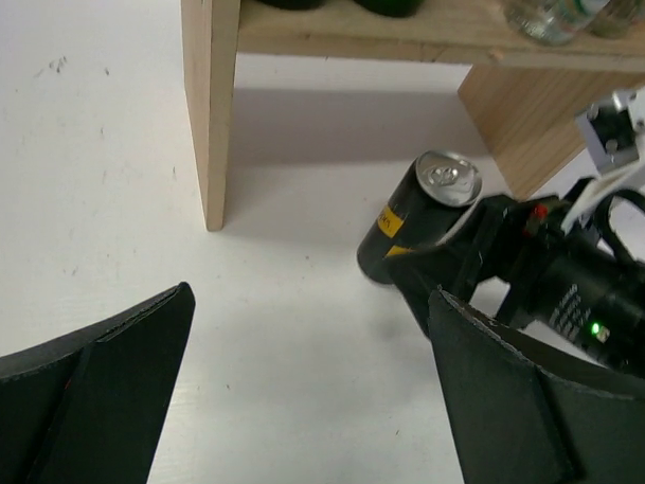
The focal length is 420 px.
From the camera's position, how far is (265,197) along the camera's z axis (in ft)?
1.431

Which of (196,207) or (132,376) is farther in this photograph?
(196,207)

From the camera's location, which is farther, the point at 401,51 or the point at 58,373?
the point at 401,51

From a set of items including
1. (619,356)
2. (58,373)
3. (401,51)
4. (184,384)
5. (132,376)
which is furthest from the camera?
(184,384)

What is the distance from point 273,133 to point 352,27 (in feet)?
0.784

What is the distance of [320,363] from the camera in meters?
0.365

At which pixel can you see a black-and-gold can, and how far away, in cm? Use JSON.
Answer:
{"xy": [423, 219], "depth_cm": 31.2}

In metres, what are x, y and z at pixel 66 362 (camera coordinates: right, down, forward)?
(-0.049, 0.023, 0.079)

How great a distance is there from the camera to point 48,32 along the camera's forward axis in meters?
0.473

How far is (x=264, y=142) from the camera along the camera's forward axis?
1.553 ft

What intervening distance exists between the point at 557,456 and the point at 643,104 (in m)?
0.202

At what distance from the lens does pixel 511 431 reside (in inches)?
3.29

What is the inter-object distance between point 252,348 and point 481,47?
29.3 cm

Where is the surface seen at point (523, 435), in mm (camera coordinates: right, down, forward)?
(39, 37, 79)

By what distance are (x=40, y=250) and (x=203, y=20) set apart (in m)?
0.246

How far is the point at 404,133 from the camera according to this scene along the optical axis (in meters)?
0.537

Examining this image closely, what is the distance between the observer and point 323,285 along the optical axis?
0.403 meters

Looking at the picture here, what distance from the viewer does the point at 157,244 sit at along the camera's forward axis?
1.255 ft
